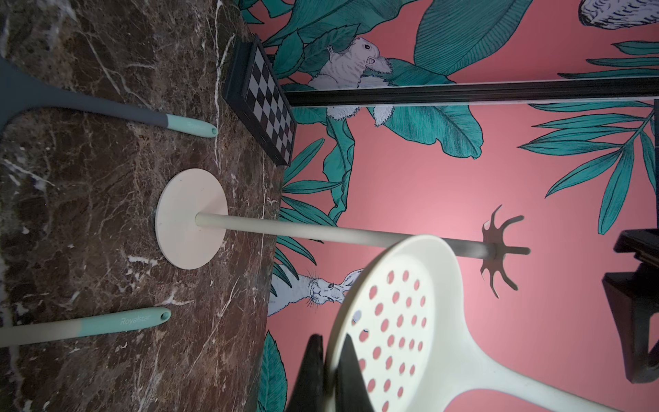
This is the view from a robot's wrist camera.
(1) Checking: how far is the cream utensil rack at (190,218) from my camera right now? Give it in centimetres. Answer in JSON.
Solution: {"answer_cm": 33.0}
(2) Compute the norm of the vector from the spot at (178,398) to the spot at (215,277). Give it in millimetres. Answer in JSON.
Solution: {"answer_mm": 161}
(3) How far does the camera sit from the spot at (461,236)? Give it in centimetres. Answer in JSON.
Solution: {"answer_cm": 61.0}
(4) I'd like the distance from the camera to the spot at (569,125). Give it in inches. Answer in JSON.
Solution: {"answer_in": 23.7}
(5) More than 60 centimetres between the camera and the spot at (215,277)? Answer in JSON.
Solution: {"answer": false}
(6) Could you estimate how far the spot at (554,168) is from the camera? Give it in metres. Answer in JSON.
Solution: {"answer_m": 0.596}
